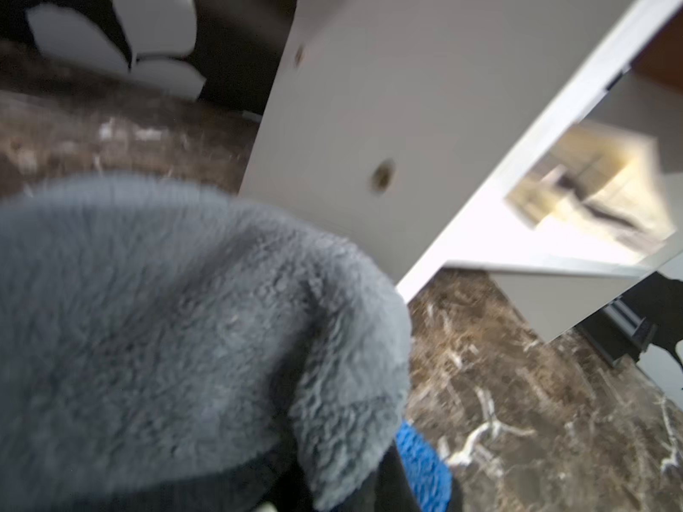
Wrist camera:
Where along the depth axis is the spot at pixel 333,88, counting from the camera? Answer in a sentence. -> It's about 11.3 centimetres away.
dist the spot at pixel 196,382 to the spot at pixel 137,91? Tell me briefly. -> Close to 31.6 centimetres.
Work out how far the spot at pixel 539,470 is from the spot at pixel 667,419. Tell me briefly. -> Just about 31.3 centimetres.
Which one is deeper in the image, the spot at pixel 137,91 or the spot at pixel 667,419? Tell me briefly. -> Looks like the spot at pixel 667,419.
What depth does the camera see the spot at pixel 196,382 at? Tell me briefly. -> 6.4 centimetres from the camera.
